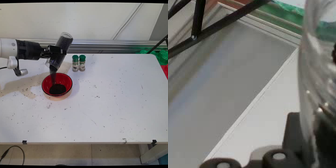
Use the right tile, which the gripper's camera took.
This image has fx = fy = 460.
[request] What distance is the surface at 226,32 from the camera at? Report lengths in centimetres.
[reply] 113.3 cm
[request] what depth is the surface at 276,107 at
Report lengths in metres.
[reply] 0.889 m
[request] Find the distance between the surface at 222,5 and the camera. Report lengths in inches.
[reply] 43.7 in
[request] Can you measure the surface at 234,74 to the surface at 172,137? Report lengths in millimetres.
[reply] 186 mm
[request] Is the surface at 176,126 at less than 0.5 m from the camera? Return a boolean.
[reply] false
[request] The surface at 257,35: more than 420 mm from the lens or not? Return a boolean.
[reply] true
